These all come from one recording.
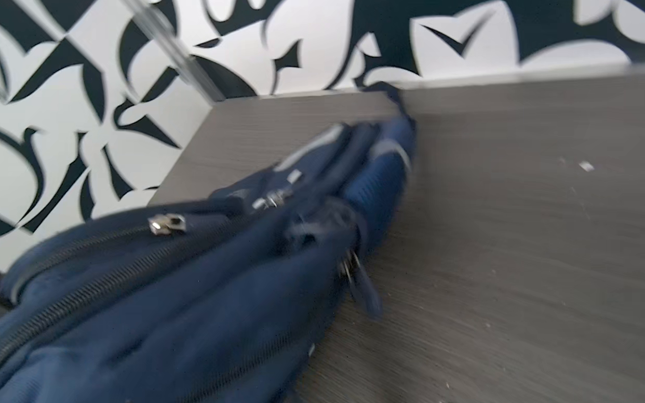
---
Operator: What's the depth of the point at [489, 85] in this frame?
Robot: Somewhere near 18.0 in.
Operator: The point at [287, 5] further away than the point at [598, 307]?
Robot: yes
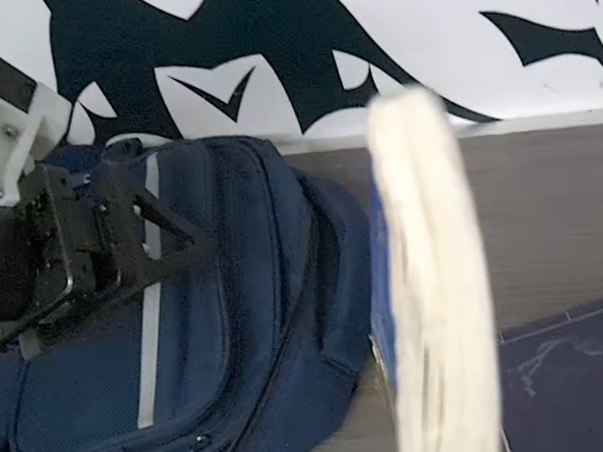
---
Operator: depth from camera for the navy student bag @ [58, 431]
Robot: Maybe 16.5 in.
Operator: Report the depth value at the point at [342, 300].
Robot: 16.6 in, roughly.
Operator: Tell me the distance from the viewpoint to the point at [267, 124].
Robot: It's 25.5 in away.
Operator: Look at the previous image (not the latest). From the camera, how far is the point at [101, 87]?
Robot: It's roughly 27.4 in from the lens.
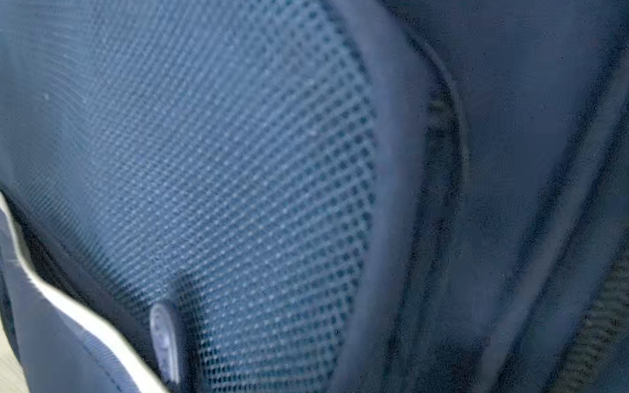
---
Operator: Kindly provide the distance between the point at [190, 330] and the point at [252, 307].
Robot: roughly 0.8 in
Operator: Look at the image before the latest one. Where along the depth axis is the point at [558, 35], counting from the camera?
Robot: 20.1 in from the camera.
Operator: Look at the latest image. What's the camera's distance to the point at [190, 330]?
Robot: The depth is 3.6 in.
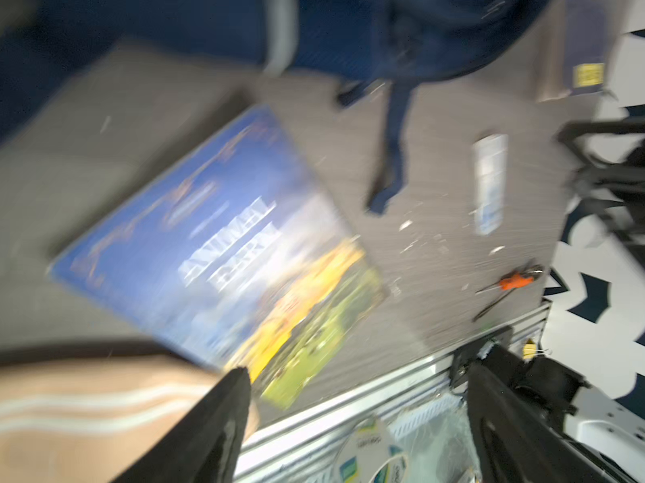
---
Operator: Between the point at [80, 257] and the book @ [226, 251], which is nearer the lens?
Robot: The point at [80, 257] is nearer the lens.
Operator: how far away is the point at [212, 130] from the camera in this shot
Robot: Looks like 7.7 in.
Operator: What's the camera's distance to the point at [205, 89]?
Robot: Depth: 7.3 in.
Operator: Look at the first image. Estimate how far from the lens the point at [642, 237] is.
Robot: Its depth is about 11.5 in.
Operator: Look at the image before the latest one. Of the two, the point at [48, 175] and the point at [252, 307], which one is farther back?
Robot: The point at [48, 175] is deeper.
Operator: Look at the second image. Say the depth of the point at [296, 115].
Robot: I'd say 25.0 in.
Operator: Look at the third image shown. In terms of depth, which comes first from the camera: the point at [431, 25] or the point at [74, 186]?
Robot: The point at [431, 25] is closer.
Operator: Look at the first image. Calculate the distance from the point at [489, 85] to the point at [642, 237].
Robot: Roughly 9.1 in.
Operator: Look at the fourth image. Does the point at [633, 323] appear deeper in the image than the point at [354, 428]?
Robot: yes
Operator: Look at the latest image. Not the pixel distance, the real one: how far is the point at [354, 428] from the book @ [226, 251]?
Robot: I'd say 11.4 in.
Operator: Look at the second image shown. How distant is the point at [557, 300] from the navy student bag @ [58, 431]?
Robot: Just about 13.5 in.
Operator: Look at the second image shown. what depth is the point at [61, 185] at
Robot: Depth: 13.3 in.
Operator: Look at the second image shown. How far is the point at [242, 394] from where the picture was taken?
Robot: 15.2 in, roughly.
